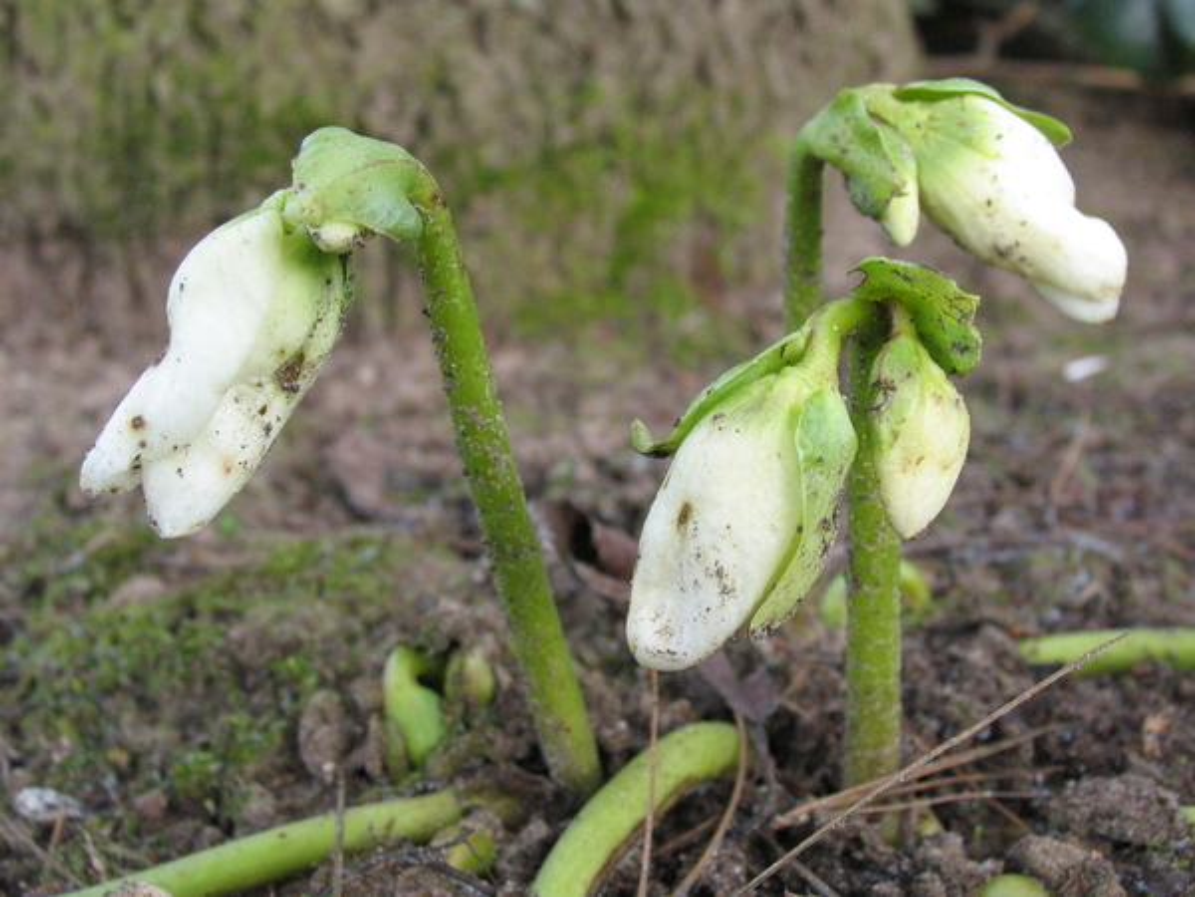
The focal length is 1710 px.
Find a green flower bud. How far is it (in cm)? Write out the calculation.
Pixel: (739, 519)
Endpoints: (656, 666), (831, 359)
Span in pixels = √((831 − 656)² + (666 − 359)²) = 353 px
Actual span ≈ 3.2 cm
Distance from the camera = focal length × actual span ÷ span in pixels = 1710 × 3.2 ÷ 353 = 15.5 cm
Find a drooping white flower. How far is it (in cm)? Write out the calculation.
Pixel: (224, 369)
Endpoints: (148, 509), (303, 230)
Span in pixels = √((303 − 148)² + (509 − 230)²) = 319 px
Actual span ≈ 3.0 cm
Distance from the camera = focal length × actual span ÷ span in pixels = 1710 × 3.0 ÷ 319 = 16.1 cm
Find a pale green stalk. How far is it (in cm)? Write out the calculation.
Pixel: (504, 501)
Endpoints: (421, 166), (582, 794)
Span in pixels = √((582 − 421)² + (794 − 166)²) = 648 px
Actual span ≈ 6.9 cm
Distance from the camera = focal length × actual span ÷ span in pixels = 1710 × 6.9 ÷ 648 = 18.2 cm
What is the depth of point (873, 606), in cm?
18.3
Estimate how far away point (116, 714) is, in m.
0.227
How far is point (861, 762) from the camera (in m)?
0.197
